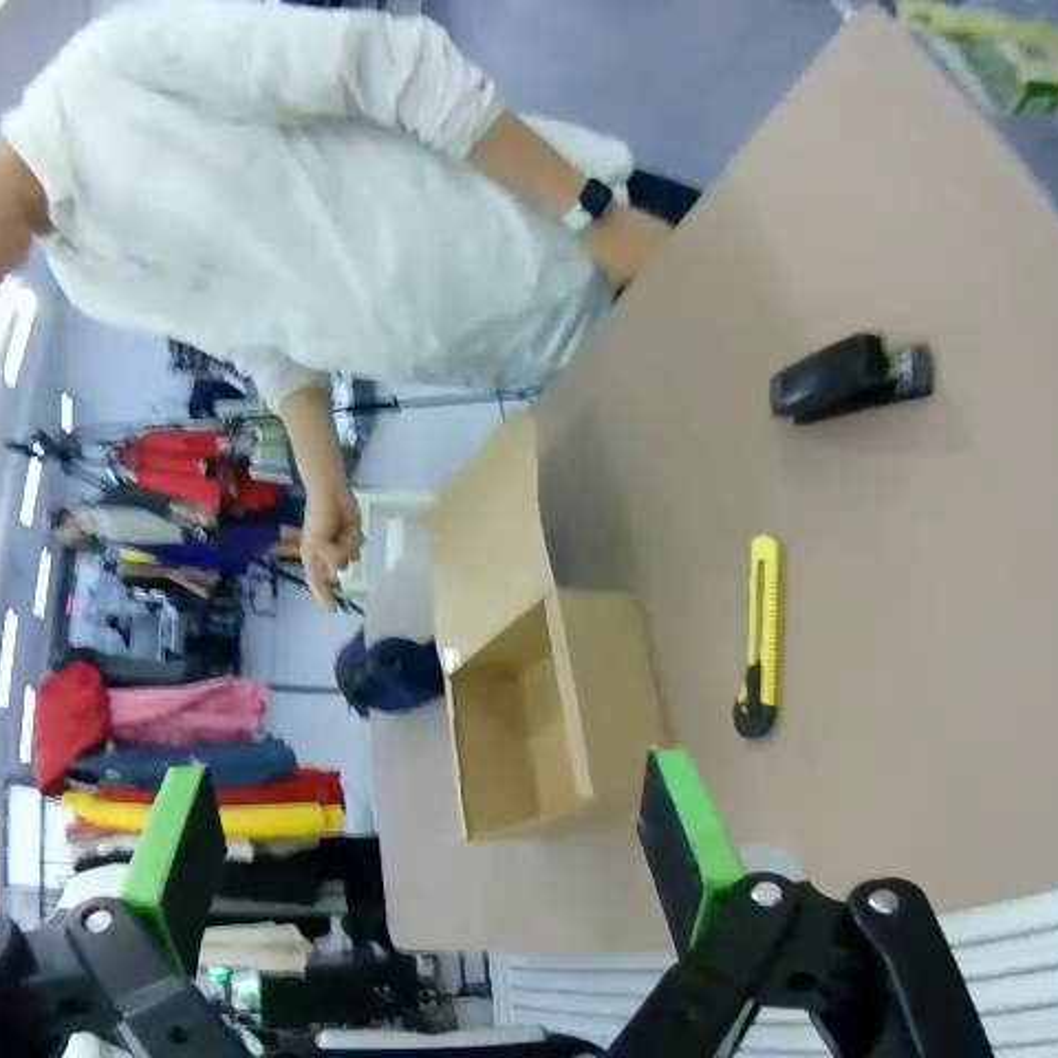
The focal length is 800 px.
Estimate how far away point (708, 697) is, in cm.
59.4
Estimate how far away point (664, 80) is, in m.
2.00
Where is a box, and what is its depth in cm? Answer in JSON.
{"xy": [580, 699], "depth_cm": 61.7}
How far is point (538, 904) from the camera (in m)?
0.79
